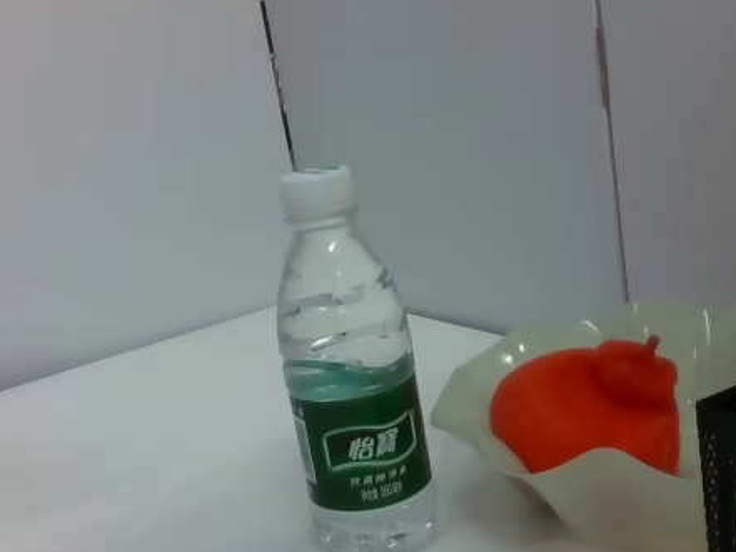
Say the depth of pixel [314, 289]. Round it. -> 43 centimetres
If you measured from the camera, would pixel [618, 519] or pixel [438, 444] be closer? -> Pixel [618, 519]
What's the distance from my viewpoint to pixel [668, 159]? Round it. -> 59 centimetres
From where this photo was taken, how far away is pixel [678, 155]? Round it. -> 58 centimetres
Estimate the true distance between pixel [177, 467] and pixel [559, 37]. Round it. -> 35 centimetres
